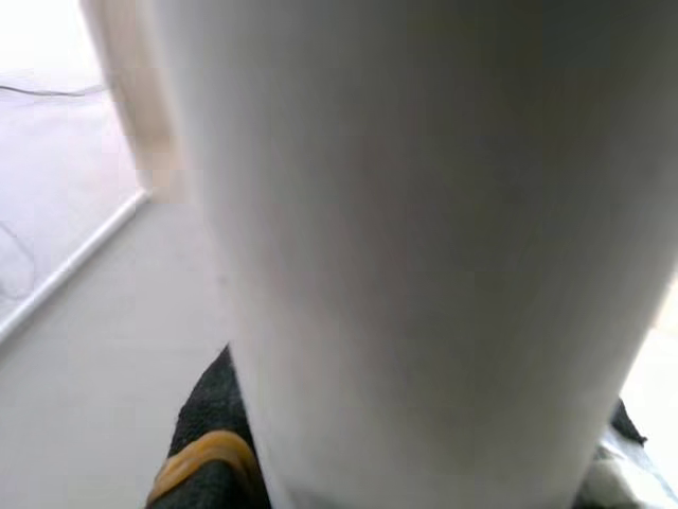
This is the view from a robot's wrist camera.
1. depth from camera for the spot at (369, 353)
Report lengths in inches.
2.2 in
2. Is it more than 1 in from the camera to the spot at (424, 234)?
yep
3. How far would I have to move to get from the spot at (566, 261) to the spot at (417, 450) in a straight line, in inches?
1.3 in
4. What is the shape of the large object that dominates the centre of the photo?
It has a smooth, rounded shape that tapers towards the bottom.
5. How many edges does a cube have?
A cube has twelve edges.
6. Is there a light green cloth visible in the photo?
No, there is no light green cloth visible in the photo.
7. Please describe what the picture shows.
The picture shows a large, blurry, pale grey object close to the camera, with dark, rough-textured gripper parts at the lower edge, one of which has an orange-yellow band, and a pale surface and a thin dark wire in the background.
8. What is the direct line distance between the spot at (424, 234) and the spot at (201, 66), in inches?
1.3 in
